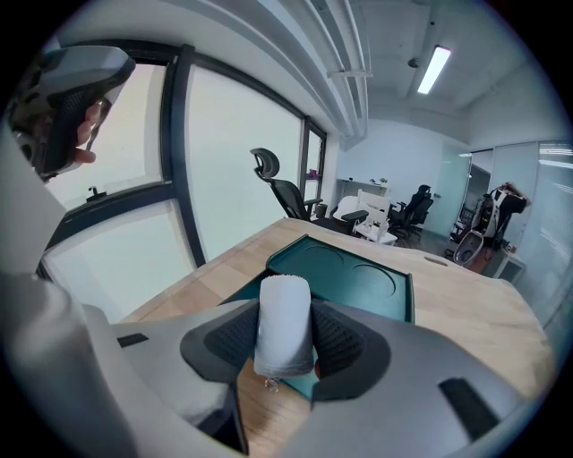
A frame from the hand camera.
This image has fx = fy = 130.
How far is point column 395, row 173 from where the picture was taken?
243.4 centimetres
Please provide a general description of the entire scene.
The view shows an office-like room with a light wooden table, on which a dark green tray rests, while gripper jaws in the foreground hold a white cylindrical object. Large frosted window panels with dark frames line the left side, and several office chairs stand in the background. A bright ceiling light and exposed pipes or ducts are visible overhead.
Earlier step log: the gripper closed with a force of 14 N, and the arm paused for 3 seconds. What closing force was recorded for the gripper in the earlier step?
14 N.
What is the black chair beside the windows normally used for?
Sitting.
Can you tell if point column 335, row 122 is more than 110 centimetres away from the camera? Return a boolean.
true
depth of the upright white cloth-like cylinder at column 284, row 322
8.6 centimetres
